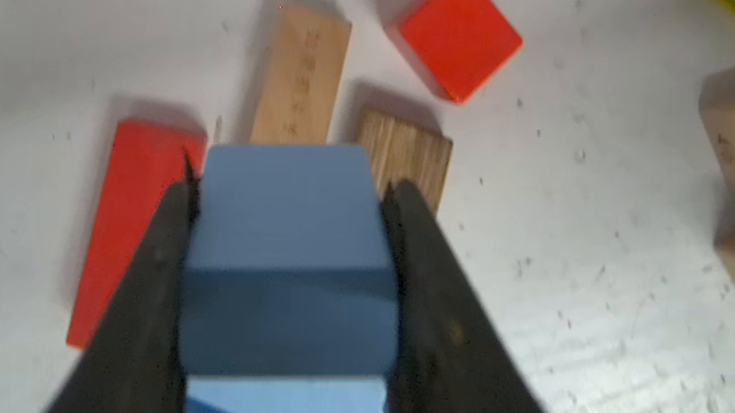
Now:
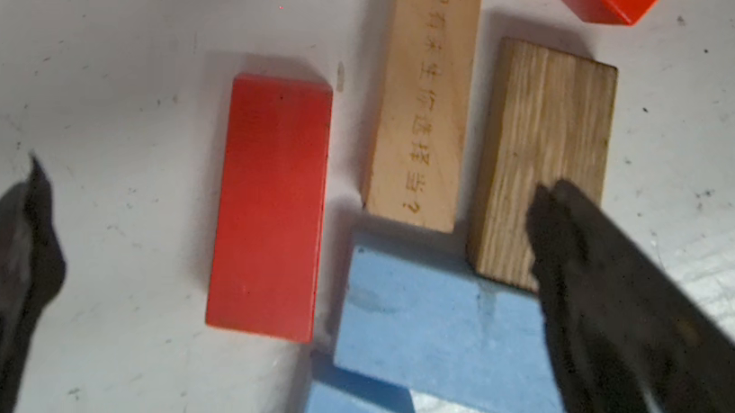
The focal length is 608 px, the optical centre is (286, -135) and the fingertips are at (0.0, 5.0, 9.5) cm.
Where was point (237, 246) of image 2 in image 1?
[104, 273]
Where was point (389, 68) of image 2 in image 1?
[255, 124]
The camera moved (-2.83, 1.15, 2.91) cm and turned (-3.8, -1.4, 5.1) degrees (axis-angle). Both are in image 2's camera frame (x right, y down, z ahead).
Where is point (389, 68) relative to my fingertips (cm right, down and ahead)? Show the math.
In image 1: (255, 124)
Lens distortion: small
Without the rotation = (255, 124) rotated by (3.8, 1.4, -5.1) degrees = (291, 79)
Disparity in x = 291 − 389 = -98 px
Pixels from centre = 291 − 286 = 5 px
Depth = (focal length × move right − pixels from centre × move ahead) ÷ disparity = (608 × (-2.83) − 5 × 2.91) ÷ (-98) = (-1720.64 − 14.55) ÷ (-98) = -1735.19 ÷ (-98) = 17.7 cm
Right of the camera ≈ 3.0 cm
Down from the camera ≈ 5.6 cm
From the fingertips = (right, down, depth) − fingertips = (3.0, 5.6, 17.7) − (0.0, 5.0, 9.5) = (3.0, 0.6, 8.2) cm
Would closing now pinch that exact spot? no
